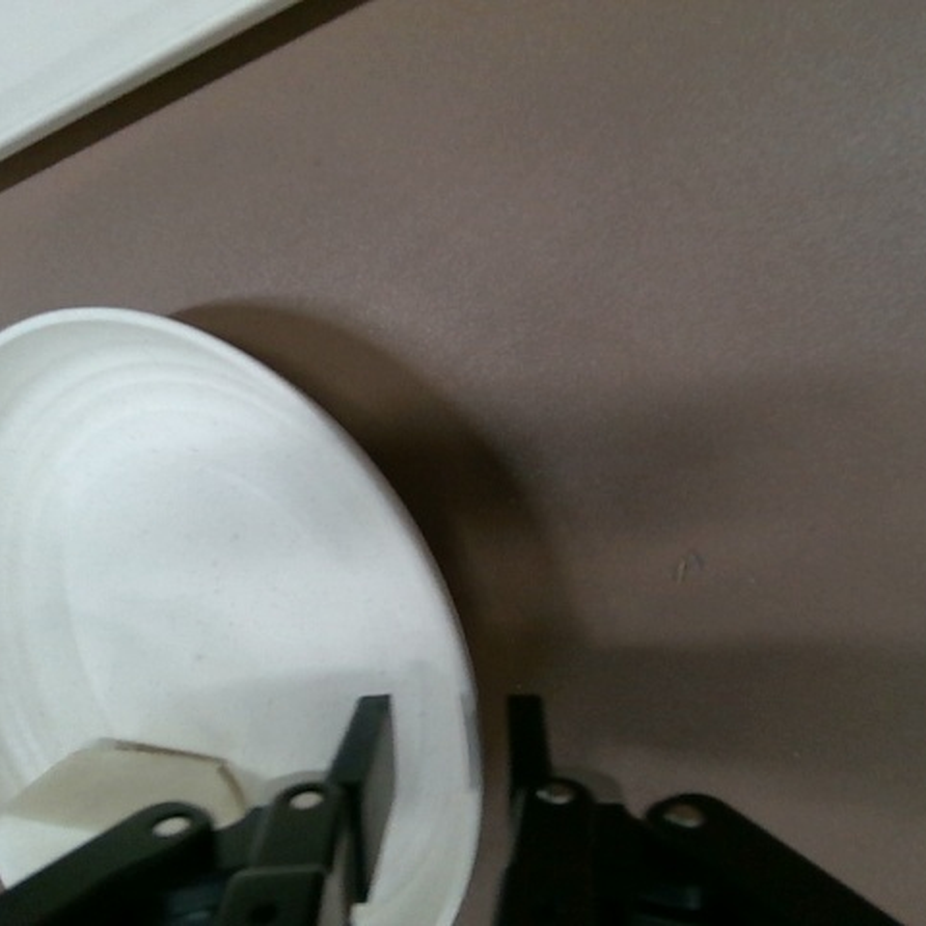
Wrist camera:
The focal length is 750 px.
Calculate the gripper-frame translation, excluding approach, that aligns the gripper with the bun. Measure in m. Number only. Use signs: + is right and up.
(-0.099, -0.040)
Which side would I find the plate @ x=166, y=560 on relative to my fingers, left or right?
left
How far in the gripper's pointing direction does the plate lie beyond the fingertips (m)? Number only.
0.053
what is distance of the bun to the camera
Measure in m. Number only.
0.210
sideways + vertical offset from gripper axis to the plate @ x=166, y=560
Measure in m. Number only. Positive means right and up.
(-0.083, 0.027)
